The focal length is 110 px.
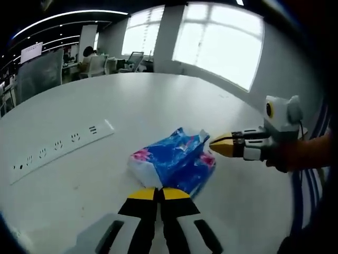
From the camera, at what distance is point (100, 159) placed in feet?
0.534

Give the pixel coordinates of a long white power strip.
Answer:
[58,143]

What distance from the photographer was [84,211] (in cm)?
9.2

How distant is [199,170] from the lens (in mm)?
135

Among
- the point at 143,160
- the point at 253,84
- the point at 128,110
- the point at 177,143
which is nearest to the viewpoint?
the point at 143,160

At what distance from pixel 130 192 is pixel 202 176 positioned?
0.100m

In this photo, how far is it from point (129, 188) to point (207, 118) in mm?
292

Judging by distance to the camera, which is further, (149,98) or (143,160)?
(149,98)

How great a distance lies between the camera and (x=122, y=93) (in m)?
0.367

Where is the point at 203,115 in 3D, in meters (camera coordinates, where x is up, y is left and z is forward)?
(0.059, -0.124, 0.339)

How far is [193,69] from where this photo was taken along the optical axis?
181.0 centimetres

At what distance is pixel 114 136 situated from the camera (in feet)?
0.679

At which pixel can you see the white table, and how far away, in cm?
[158, 100], 35.9 cm

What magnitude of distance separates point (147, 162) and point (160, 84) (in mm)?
470

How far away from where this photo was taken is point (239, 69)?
4.128ft

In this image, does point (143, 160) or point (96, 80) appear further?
point (96, 80)

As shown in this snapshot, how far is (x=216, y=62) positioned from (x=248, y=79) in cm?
63.3

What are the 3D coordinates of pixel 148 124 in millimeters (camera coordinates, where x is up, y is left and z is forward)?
(20, 37, 253)

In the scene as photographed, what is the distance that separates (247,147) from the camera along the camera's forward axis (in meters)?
0.133
